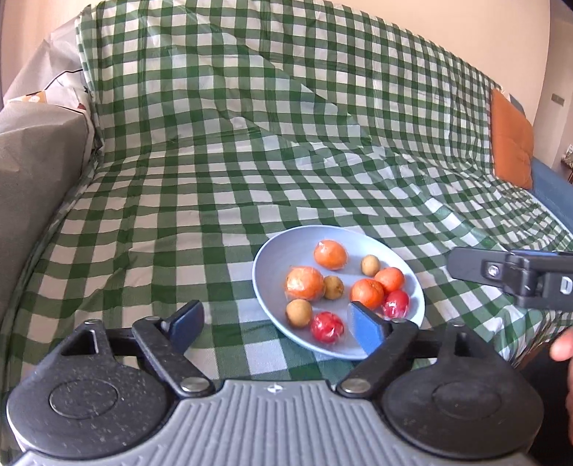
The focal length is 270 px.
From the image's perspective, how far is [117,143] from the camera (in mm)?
504

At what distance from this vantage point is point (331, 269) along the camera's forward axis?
12.94 inches

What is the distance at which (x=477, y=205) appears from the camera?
57.4 cm

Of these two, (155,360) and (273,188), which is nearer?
(155,360)

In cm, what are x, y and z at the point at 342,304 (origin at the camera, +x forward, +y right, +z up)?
(29.2, 6.3, -7.9)

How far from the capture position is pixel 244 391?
0.189 feet

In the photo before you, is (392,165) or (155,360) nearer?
(155,360)

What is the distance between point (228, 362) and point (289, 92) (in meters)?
0.593

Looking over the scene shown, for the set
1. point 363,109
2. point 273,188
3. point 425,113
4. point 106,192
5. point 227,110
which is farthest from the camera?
point 425,113

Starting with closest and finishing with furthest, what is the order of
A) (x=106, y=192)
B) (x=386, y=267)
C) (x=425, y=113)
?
(x=386, y=267)
(x=106, y=192)
(x=425, y=113)

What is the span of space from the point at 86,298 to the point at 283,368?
21.7 centimetres

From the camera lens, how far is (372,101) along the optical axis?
0.689m

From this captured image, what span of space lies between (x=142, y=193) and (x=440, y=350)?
0.454 meters

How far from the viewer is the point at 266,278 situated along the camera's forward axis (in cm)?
29.3

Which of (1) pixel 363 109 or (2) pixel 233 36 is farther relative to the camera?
(1) pixel 363 109

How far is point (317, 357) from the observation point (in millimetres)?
235

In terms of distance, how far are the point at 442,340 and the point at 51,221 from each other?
448mm

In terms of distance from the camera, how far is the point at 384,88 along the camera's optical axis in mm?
686

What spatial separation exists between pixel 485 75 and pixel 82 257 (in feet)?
4.728

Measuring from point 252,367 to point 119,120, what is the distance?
575 mm

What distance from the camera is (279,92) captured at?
596 mm

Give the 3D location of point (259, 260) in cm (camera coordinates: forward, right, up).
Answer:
(29.9, -2.9, -3.0)

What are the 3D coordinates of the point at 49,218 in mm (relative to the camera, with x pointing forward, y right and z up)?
(287, -345, 24)
